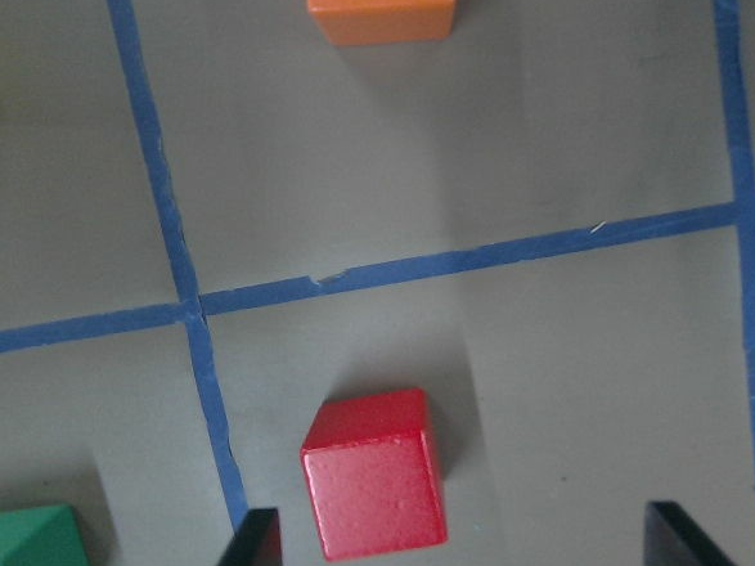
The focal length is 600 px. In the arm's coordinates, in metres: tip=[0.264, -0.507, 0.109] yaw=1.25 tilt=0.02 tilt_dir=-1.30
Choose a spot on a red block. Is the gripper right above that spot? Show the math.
Red block: pixel (367, 453)
Spot straight below the gripper: (444, 400)
Gap right in the image ≈ -0.031 m
Gap up in the image ≈ -0.006 m
Image right, in the arm's axes = (cos(yaw), sin(yaw)) = (cos(1.25), sin(1.25)) = (0.315, 0.949)
Image up, in the arm's axes = (-sin(yaw), cos(yaw)) = (-0.949, 0.315)
Move = gap right × image right + gap up × image up = -0.031 × (0.315, 0.949) + (-0.006) × (-0.949, 0.315) = (-0.004, -0.031) m
Target = tip + move = (0.264, -0.507) + (-0.004, -0.031) = (0.260, -0.538) m
Distance to move = √((-0.004)² + (-0.031)²) = 0.031 m
Lined up (within 0.02 m)? 0.031 ≥ 0.02, so no
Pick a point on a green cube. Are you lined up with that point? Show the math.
Green cube: pixel (44, 565)
Spot straight below the gripper: (444, 400)
Gap right in the image ≈ -0.174 m
Gap up in the image ≈ -0.062 m
Image right, in the arm's axes = (cos(yaw), sin(yaw)) = (cos(1.25), sin(1.25)) = (0.315, 0.949)
Image up, in the arm's axes = (-sin(yaw), cos(yaw)) = (-0.949, 0.315)
Move = gap right × image right + gap up × image up = -0.174 × (0.315, 0.949) + (-0.062) × (-0.949, 0.315) = (0.004, -0.185) m
Target = tip + move = (0.264, -0.507) + (0.004, -0.185) = (0.268, -0.692) m
Distance to move = √(0.004² + (-0.185)²) = 0.185 m
Lined up (within 0.02 m)? 0.185 ≥ 0.02, so no
